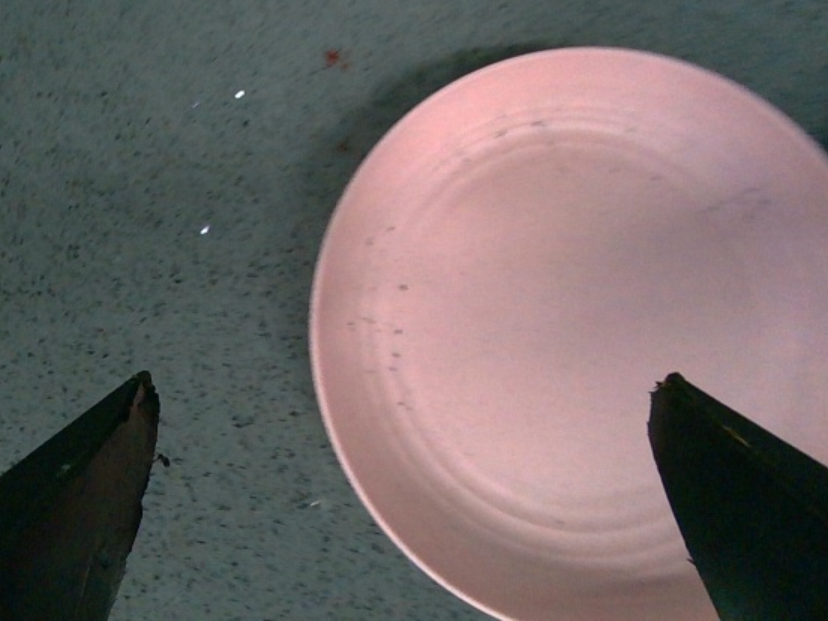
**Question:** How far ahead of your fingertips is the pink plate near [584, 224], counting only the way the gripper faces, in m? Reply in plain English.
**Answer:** In the pointing direction, the distance still to close between the jaws and the pink plate near [584, 224] is 0.158 meters.

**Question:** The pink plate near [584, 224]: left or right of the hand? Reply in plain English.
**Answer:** Measured against the claw, the pink plate near [584, 224] lies right.

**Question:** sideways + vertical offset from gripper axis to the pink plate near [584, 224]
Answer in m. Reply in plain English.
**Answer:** The in-plane displacement from the gripper axis to the pink plate near [584, 224] amounts to 0.094 meters to the right and 0.044 meters down.

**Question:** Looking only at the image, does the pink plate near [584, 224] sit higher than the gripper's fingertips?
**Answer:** Yes.

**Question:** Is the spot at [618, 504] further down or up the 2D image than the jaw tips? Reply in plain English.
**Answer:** The spot at [618, 504] is further down in the 2D image.

